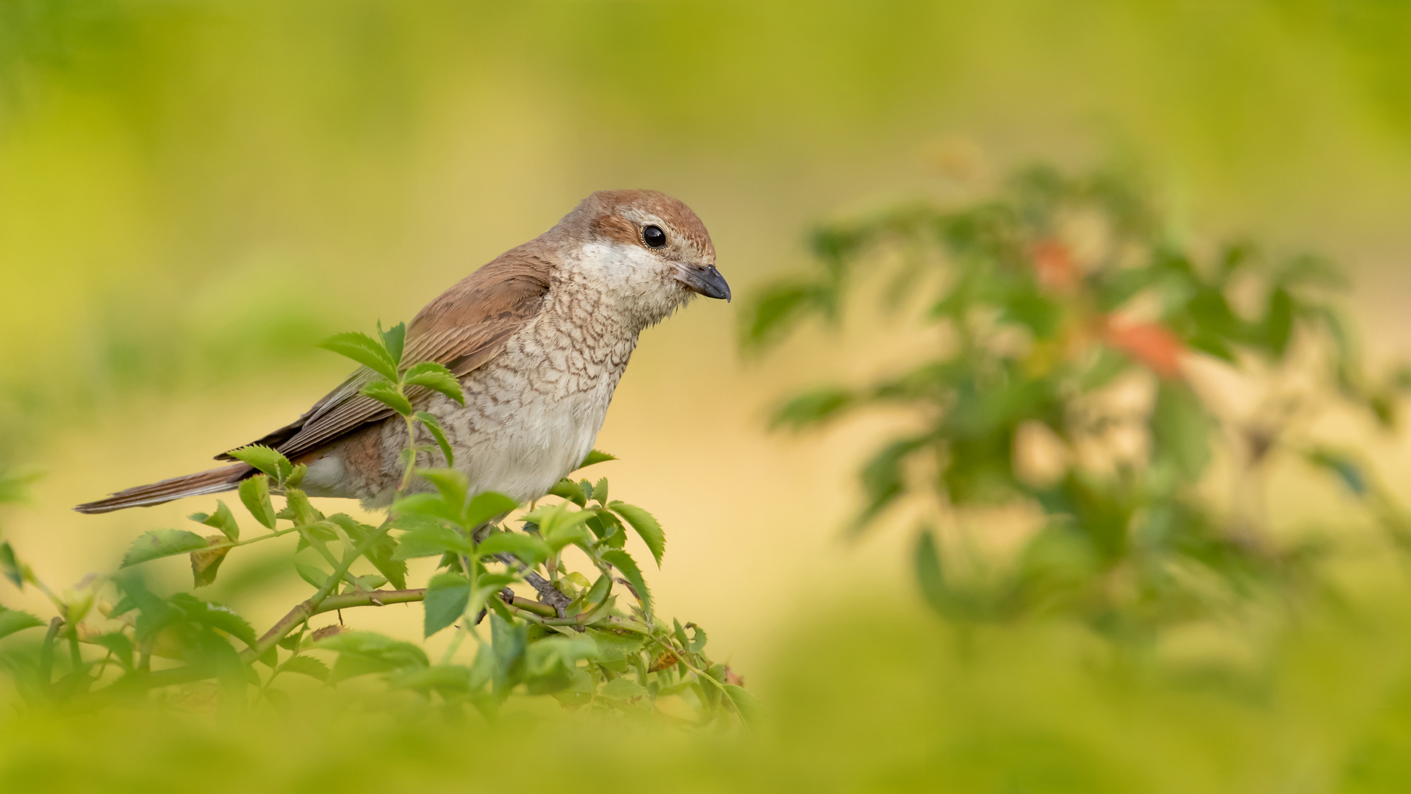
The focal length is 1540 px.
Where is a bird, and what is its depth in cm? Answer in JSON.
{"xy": [504, 359], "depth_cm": 36.0}
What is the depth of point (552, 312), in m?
0.367
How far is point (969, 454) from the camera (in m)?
0.416
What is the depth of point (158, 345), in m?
0.298
